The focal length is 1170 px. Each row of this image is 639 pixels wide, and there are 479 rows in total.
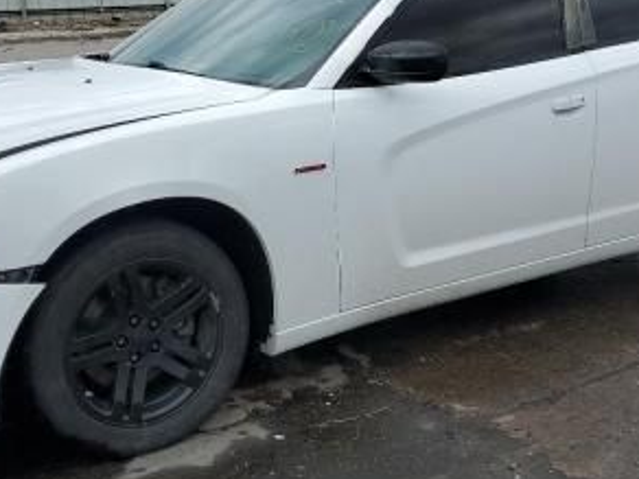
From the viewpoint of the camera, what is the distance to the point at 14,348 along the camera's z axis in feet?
11.2

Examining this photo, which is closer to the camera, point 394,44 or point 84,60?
point 394,44

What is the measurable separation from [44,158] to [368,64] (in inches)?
47.3

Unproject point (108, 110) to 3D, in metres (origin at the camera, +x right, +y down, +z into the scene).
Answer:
(-0.67, -0.41, 3.69)

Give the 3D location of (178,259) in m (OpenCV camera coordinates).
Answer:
(-0.44, 0.06, 3.62)

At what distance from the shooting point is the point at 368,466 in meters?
3.72

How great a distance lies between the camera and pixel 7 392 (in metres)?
3.50

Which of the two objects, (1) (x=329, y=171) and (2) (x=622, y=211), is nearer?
(1) (x=329, y=171)

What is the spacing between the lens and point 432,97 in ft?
13.7

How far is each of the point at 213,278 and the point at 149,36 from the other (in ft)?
5.24

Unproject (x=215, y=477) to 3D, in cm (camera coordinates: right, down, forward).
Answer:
(-32, 73, 364)

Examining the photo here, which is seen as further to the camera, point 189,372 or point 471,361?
point 471,361

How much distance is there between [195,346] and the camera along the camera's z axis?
381 cm

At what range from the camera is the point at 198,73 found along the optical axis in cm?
429

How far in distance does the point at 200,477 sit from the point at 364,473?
1.66 ft

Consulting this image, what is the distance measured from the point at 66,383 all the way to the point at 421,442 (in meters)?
1.17

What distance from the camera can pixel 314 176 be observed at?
12.8 ft

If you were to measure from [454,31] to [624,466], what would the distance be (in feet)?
5.50

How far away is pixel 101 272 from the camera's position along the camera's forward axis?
11.4 ft

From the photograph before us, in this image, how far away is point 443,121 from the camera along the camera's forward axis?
418 cm

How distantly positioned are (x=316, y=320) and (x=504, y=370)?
0.88 metres
